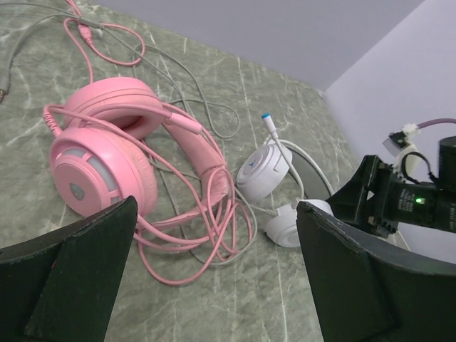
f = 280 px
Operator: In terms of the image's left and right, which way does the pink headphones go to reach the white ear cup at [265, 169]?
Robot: Right.
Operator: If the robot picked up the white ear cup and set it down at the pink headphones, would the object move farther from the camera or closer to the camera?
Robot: Closer.
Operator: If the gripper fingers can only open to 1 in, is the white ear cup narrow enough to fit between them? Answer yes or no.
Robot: No.
